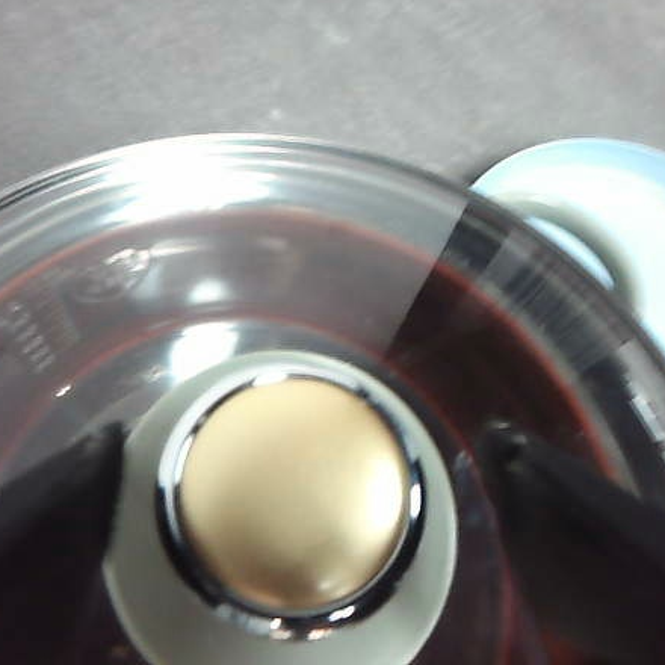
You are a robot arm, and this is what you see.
> Advance the TCP 15cm along its approach direction: would it remain short of the lid @ [160, 286]?
No
> Compared with the jaws, is the lid @ [160, 286] on the left or the right?
Left
